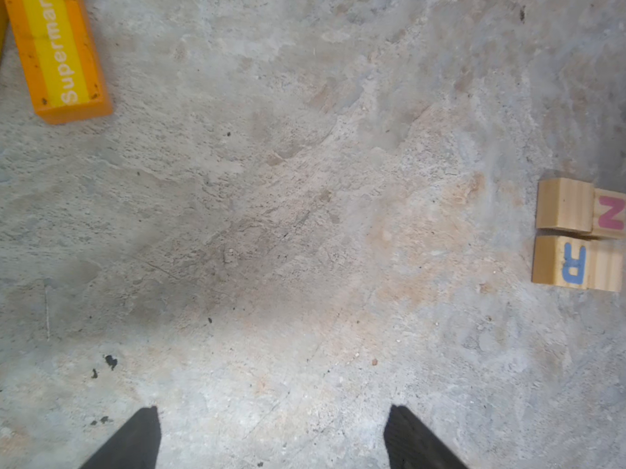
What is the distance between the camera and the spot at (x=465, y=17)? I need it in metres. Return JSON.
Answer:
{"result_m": 0.218}
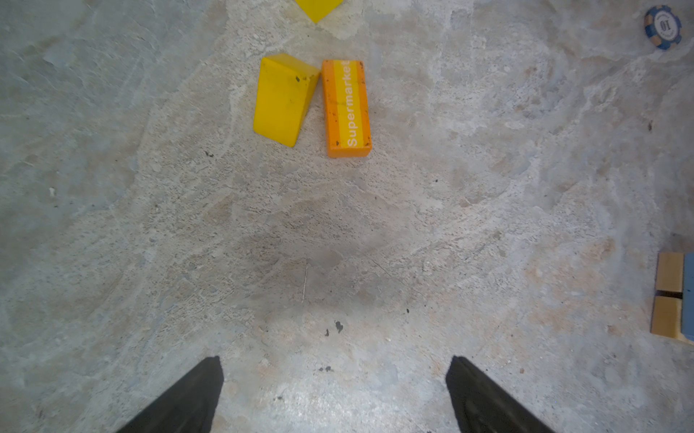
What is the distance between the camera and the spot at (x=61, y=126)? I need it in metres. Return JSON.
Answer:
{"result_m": 0.147}
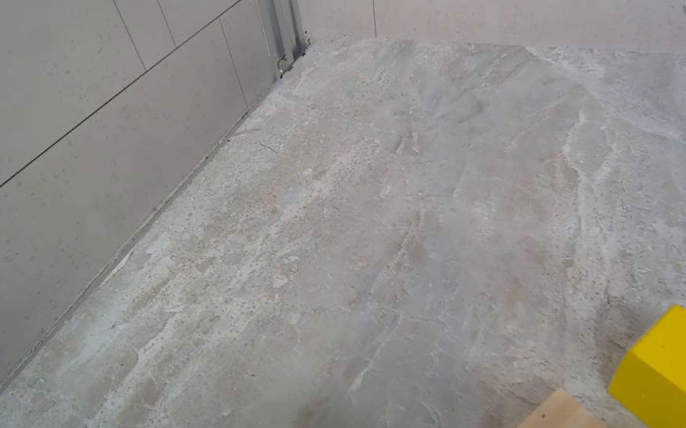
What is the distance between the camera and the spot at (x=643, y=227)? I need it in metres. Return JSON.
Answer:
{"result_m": 0.236}
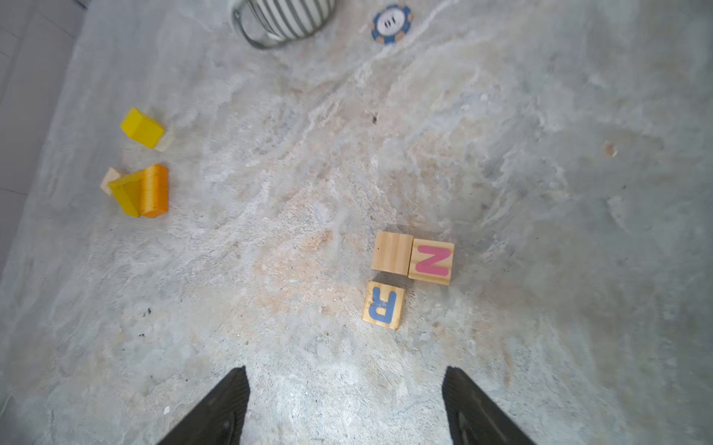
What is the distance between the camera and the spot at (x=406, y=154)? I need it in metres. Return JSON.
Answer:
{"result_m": 0.225}
